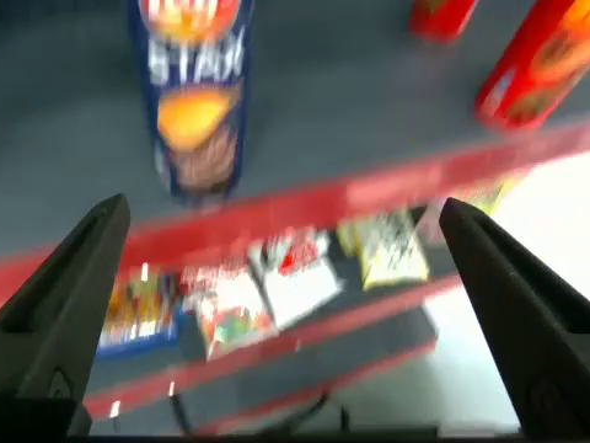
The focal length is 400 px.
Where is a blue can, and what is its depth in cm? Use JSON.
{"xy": [191, 32], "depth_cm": 18.1}
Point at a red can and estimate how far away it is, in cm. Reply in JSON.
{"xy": [436, 20], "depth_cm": 43.7}
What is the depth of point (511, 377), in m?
0.091
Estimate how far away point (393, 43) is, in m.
0.425
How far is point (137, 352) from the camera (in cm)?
63.3
